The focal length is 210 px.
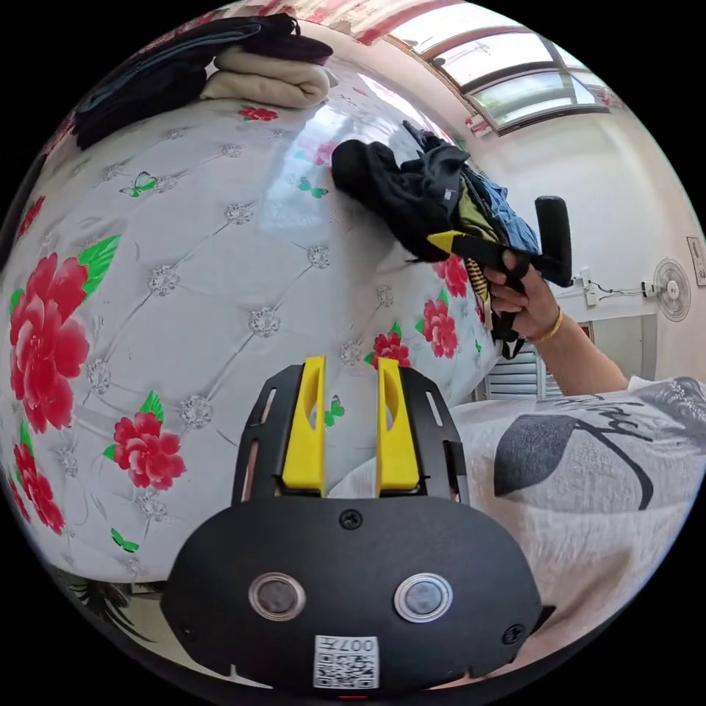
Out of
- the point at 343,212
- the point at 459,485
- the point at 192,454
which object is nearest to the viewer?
the point at 459,485

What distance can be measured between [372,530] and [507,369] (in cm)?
225.5

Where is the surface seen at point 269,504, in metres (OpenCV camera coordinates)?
(-0.025, 0.042, 0.048)

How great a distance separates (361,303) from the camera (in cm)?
25.6

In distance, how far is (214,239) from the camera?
0.155 m

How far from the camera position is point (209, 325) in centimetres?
15.4

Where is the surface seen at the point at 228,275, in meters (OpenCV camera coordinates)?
(-0.120, -0.078, 0.165)

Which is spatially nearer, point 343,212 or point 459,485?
point 459,485

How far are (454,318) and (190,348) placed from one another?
0.438 m

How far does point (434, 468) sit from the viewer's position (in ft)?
0.209

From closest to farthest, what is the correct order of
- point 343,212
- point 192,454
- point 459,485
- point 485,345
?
point 459,485 < point 192,454 < point 343,212 < point 485,345

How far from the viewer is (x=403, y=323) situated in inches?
11.80

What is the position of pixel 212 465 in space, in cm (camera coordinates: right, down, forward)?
(-12.6, 9.5, 14.2)

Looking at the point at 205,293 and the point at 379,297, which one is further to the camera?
the point at 379,297

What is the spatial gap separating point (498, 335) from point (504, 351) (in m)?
0.130

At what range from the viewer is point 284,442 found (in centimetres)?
7.1

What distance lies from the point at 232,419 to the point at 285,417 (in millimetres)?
117

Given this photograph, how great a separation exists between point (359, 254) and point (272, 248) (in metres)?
0.120

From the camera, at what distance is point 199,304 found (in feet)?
0.489

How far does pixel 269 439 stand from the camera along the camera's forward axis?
0.072 m

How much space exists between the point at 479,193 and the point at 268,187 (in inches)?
26.14

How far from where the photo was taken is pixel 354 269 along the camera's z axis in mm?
253

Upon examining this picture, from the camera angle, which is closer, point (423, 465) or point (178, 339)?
point (423, 465)
